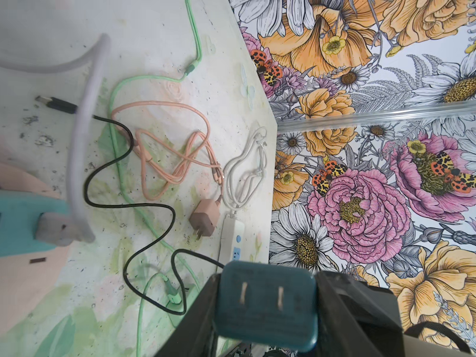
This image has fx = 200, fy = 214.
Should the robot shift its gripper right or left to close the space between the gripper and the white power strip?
Left.
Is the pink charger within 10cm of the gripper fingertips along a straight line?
No.
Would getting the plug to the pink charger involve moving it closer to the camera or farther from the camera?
Farther.
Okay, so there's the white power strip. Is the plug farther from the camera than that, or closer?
Closer.
